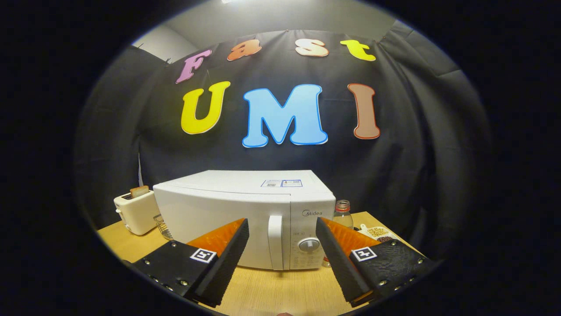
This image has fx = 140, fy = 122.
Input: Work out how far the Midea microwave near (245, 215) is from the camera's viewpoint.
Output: 20.6 centimeters, roughly.
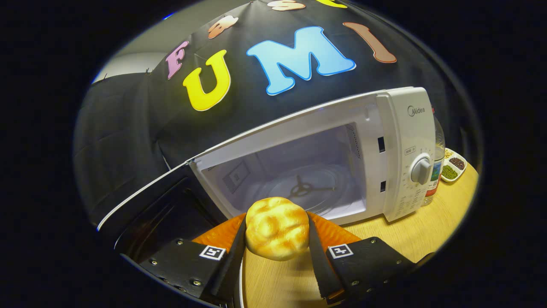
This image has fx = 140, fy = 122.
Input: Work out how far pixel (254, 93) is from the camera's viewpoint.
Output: 47.4 centimeters, roughly.
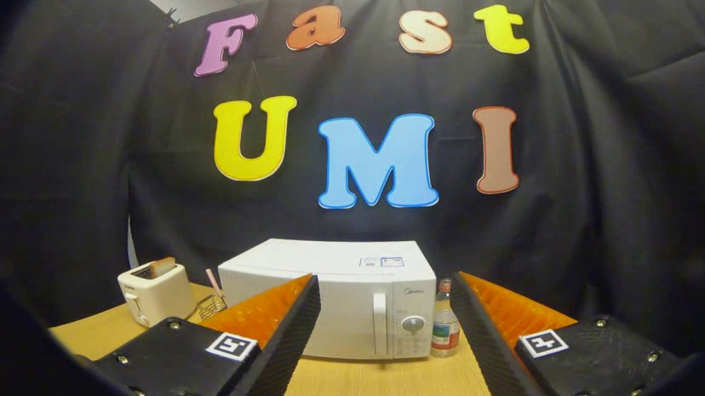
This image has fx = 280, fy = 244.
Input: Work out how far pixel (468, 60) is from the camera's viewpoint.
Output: 72.8 centimeters, roughly.
